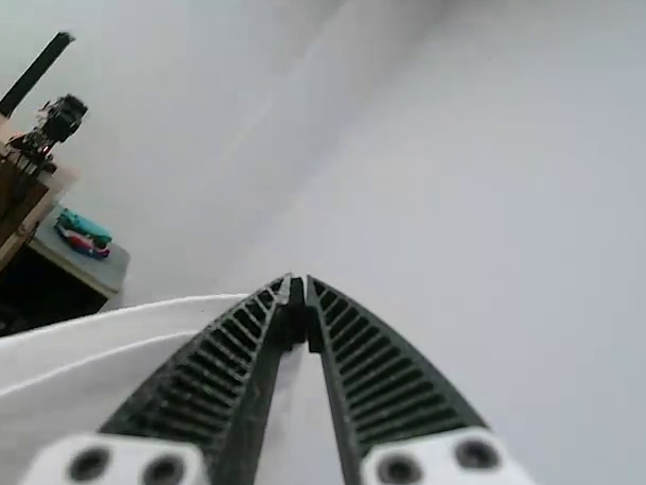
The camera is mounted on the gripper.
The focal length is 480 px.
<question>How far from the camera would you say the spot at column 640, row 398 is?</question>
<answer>19.6in</answer>
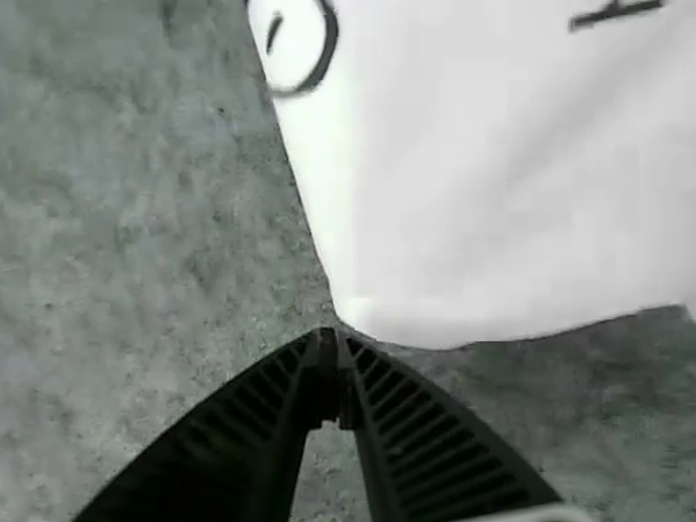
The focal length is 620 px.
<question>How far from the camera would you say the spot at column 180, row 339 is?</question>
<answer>7.2in</answer>
